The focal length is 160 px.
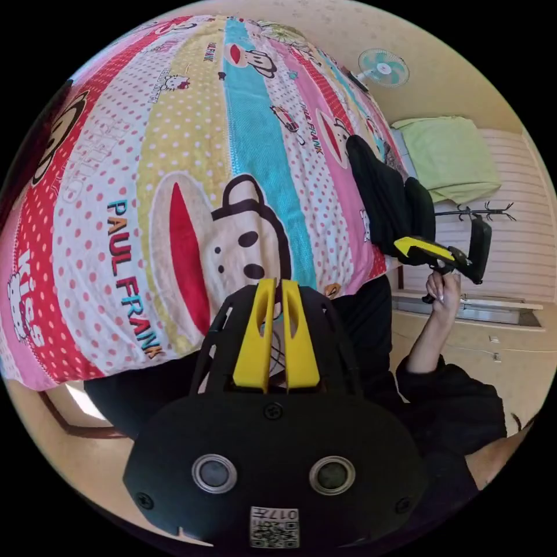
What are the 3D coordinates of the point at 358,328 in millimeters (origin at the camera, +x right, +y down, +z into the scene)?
(275, 154, 540)

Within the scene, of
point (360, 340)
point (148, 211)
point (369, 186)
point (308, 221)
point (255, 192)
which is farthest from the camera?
point (360, 340)

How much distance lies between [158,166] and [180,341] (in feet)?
0.709

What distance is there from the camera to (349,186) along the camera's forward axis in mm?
360

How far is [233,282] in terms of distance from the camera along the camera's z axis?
19.9 centimetres

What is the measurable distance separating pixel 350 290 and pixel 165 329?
0.381m

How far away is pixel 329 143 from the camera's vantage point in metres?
0.330

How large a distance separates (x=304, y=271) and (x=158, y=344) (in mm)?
234

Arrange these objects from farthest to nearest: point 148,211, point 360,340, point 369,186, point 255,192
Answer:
point 360,340 → point 369,186 → point 255,192 → point 148,211

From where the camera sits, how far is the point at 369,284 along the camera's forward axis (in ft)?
1.887

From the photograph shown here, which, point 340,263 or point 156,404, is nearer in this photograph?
point 156,404

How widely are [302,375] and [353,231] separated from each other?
368 mm

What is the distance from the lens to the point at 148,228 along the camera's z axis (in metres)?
0.135

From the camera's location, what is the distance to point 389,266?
1.696ft

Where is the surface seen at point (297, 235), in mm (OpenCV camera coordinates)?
(26, -81, 260)

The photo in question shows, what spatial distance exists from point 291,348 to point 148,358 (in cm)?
19.3

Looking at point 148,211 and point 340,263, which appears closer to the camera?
point 148,211

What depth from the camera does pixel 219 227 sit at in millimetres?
186

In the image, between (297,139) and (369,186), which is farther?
(369,186)

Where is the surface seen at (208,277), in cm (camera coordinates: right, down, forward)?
(-8.6, -0.9, 18.0)

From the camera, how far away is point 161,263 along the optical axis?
0.145 metres

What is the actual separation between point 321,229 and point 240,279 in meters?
0.186

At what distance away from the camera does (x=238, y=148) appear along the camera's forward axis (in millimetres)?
193
